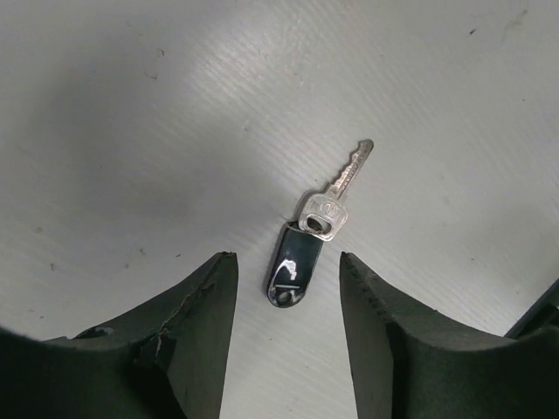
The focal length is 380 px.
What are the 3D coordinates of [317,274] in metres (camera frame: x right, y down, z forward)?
(0.019, 0.033, 0.193)

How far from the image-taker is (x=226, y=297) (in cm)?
12.6

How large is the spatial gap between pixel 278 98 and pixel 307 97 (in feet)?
0.041

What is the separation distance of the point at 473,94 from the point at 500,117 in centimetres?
2.2

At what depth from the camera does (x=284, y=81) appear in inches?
6.07

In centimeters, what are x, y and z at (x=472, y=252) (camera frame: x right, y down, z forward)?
(11.3, 2.5, 21.7)

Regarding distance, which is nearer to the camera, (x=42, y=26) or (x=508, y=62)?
(x=42, y=26)

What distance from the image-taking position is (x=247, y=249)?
177mm

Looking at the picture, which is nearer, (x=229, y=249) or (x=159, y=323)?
(x=159, y=323)

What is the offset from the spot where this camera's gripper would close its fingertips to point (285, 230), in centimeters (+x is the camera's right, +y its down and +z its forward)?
(-0.1, -1.0, 2.9)

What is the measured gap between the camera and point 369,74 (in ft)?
0.533

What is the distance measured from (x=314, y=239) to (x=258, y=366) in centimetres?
8.0

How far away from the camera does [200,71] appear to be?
0.474 feet

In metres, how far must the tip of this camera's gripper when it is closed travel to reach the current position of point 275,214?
0.031

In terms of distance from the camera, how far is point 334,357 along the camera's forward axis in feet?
0.713

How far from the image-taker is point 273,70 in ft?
0.497

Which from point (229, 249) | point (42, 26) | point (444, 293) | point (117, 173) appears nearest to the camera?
point (42, 26)

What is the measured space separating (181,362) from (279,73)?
0.116m

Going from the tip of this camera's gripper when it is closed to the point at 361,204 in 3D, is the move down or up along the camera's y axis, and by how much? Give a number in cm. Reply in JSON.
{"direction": "up", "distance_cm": 2.2}

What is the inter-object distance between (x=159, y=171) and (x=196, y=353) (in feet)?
0.287

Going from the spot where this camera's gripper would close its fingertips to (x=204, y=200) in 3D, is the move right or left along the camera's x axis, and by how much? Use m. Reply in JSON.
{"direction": "left", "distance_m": 0.035}

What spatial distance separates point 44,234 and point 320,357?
0.499 feet

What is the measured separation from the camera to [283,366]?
0.687 ft

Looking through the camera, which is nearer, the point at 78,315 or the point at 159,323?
the point at 159,323

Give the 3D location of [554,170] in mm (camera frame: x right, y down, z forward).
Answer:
(158, -22, 211)

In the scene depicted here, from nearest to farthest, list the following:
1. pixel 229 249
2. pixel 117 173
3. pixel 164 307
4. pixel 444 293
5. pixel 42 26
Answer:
pixel 164 307 < pixel 42 26 < pixel 117 173 < pixel 229 249 < pixel 444 293

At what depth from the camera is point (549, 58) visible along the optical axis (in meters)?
0.183
